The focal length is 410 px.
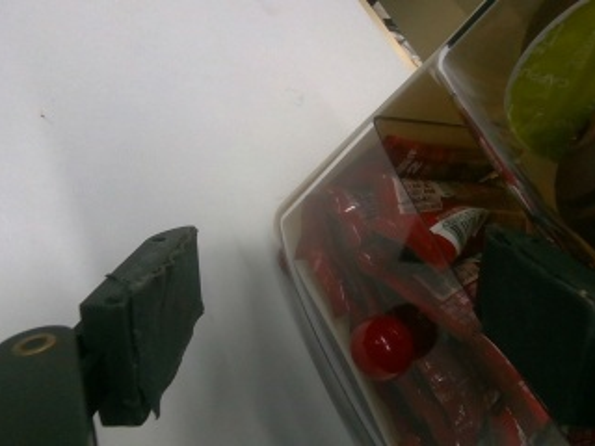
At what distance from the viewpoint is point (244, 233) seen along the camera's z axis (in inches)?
7.08

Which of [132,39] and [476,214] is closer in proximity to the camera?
[476,214]

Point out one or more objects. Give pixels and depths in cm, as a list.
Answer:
- small red knob [385, 344]: 10.7 cm
- green-labelled roll [594, 84]: 9.1 cm

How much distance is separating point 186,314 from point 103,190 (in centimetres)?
8.7

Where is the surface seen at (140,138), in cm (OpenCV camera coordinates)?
(-6.8, -3.7, 17.5)

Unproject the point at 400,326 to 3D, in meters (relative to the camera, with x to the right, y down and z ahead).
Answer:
(0.028, 0.028, 0.111)

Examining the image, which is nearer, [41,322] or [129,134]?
[41,322]

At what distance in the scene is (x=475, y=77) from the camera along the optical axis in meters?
0.10

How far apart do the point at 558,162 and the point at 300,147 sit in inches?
6.27

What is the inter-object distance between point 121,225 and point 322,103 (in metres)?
0.18

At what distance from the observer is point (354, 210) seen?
0.14 m

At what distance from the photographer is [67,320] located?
122 mm

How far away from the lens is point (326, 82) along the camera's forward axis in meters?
0.30

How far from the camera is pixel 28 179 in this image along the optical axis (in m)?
0.14

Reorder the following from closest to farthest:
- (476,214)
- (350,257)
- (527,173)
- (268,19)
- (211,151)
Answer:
(527,173) < (476,214) < (350,257) < (211,151) < (268,19)

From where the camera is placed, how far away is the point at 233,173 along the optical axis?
19.6 cm

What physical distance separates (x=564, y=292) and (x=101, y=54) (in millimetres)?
205

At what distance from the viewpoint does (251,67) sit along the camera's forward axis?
256 millimetres
